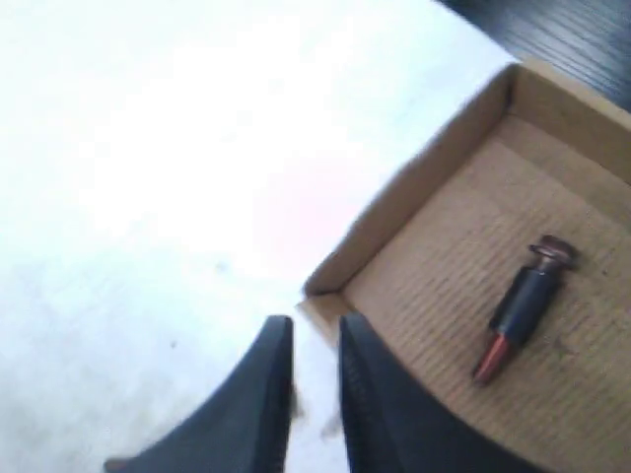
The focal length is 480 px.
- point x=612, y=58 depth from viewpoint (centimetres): 25.0
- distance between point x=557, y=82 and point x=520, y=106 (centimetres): 3.2
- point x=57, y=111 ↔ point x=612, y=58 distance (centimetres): 35.3
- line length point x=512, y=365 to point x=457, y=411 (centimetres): 3.5
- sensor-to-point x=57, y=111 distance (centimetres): 35.1
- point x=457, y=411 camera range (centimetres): 23.8
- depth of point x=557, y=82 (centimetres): 21.3
